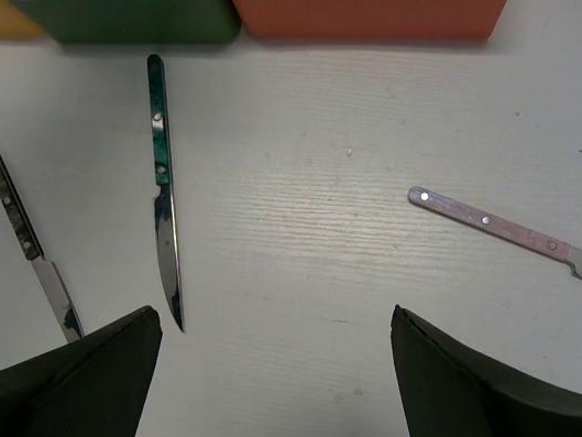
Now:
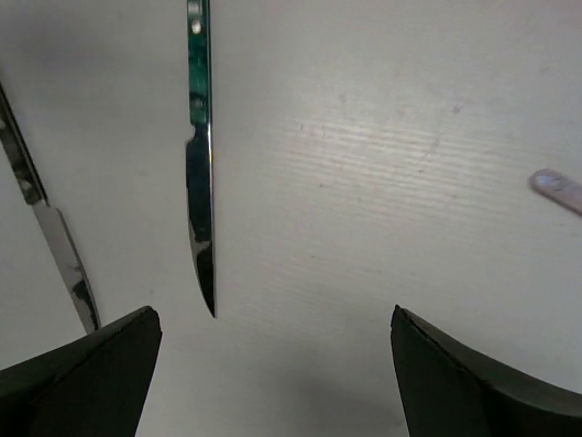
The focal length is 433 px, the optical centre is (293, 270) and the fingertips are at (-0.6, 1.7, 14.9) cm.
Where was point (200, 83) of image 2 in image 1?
[162, 155]
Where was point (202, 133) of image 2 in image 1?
[166, 191]
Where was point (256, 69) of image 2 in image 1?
[203, 143]
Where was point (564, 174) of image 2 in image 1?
[428, 189]
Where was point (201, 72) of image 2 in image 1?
[163, 147]
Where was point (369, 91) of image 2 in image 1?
[285, 149]
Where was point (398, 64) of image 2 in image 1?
[304, 128]
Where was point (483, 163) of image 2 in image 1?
[373, 188]
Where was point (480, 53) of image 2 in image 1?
[359, 116]
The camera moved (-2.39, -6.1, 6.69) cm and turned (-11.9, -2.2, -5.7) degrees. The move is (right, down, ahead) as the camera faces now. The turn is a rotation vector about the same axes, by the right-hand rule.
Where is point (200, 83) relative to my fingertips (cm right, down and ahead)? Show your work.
In image 1: (162, 155)
Lens distortion: small
With the camera's turn undone = (162, 155) rotated by (11.9, 2.2, 5.7) degrees = (187, 40)
Parallax in y = 40 - 83 = -43 px
Pixels from centre = 40 - 270 = -230 px
Depth = (focal length * move down - pixels from centre * move ahead) / parallax = (433 * (-6.1) - (-230) * 6.69) / (-43) = (-2641.3 - (-1538.7)) / (-43) = -1102.6 / (-43) = 25.6 cm
Right of the camera = (x - centre x) * depth / focal length = (200 - 293) * 25.6 / 433 = -5.5 cm
Down from the camera = (y - centre y) * depth / focal length = (83 - 270) * 25.6 / 433 = -11.1 cm
From the fingertips = (right, down, depth) - fingertips = (-5.5, -11.1, 25.6) - (-0.6, 1.7, 14.9) = (-4.9, -12.8, 10.7) cm
Between the fingers? no
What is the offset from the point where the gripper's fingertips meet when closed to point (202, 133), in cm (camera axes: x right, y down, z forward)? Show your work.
In image 1: (166, 191)
Lens distortion: small
With the camera's turn undone = (166, 191) rotated by (11.9, 2.2, 5.7) degrees = (190, 82)
Parallax in y = 82 - 133 = -51 px
Pixels from centre = 82 - 270 = -188 px
Depth = (focal length * move down - pixels from centre * move ahead) / parallax = (433 * (-6.1) - (-188) * 6.69) / (-51) = (-2641.3 - (-1257.72)) / (-51) = -1383.58 / (-51) = 27.1 cm
Right of the camera = (x - centre x) * depth / focal length = (202 - 293) * 27.1 / 433 = -5.7 cm
Down from the camera = (y - centre y) * depth / focal length = (133 - 270) * 27.1 / 433 = -8.6 cm
From the fingertips = (right, down, depth) - fingertips = (-5.7, -8.6, 27.1) - (-0.6, 1.7, 14.9) = (-5.1, -10.3, 12.2) cm
Between the fingers? no
